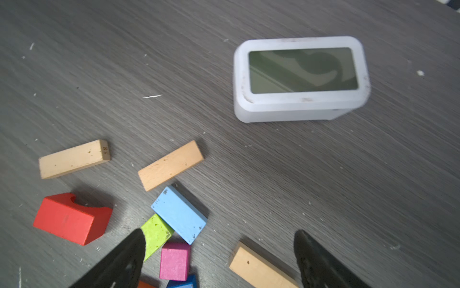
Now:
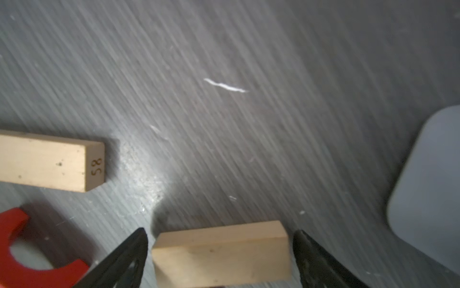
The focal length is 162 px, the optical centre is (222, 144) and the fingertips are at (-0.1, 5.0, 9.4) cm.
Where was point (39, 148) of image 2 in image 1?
[78, 149]
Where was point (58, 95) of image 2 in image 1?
[81, 130]
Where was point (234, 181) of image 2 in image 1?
[169, 132]
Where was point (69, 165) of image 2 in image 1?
[93, 150]
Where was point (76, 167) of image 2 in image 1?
[97, 150]
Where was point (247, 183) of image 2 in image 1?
[175, 130]
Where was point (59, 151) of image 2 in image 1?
[87, 146]
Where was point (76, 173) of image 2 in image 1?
[97, 152]
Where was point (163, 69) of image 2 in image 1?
[125, 100]
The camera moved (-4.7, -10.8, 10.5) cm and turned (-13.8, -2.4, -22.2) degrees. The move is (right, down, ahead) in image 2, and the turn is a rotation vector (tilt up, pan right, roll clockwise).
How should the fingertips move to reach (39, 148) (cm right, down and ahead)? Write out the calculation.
In image 1: (78, 149)
Lens distortion: small
Corrected for the turn = (78, 149) rotated by (13.8, 2.4, 22.2) degrees = (98, 55)
Shift in y = 55 - 148 = -93 px
Pixels from centre = 55 - 144 = -89 px
Depth = (focal length * move down - pixels from centre * move ahead) / shift = (162 * (-10.8) - (-89) * 10.5) / (-93) = (-1749.6 - (-934.5)) / (-93) = -815.1 / (-93) = 8.8 cm
Right of the camera = (x - centre x) * depth / focal length = (39 - 222) * 8.8 / 162 = -9.9 cm
Down from the camera = (y - centre y) * depth / focal length = (148 - 144) * 8.8 / 162 = 0.2 cm
Offset = (right, down, depth) - fingertips = (-9.9, 0.2, 8.8) - (-0.1, 5.0, 9.4) = (-9.8, -4.8, -0.6) cm
Between the fingers? no
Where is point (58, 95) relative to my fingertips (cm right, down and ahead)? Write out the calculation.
In image 1: (81, 130)
Lens distortion: small
Corrected for the turn = (81, 130) rotated by (13.8, 2.4, 22.2) degrees = (104, 36)
Shift in y = 36 - 95 = -59 px
Pixels from centre = 36 - 144 = -108 px
Depth = (focal length * move down - pixels from centre * move ahead) / shift = (162 * (-10.8) - (-108) * 10.5) / (-59) = (-1749.6 - (-1134)) / (-59) = -615.6 / (-59) = 10.4 cm
Right of the camera: about -10.6 cm
Down from the camera: about -3.0 cm
Offset = (right, down, depth) - fingertips = (-10.6, -3.0, 10.4) - (-0.1, 5.0, 9.4) = (-10.5, -8.0, 1.0) cm
Between the fingers? no
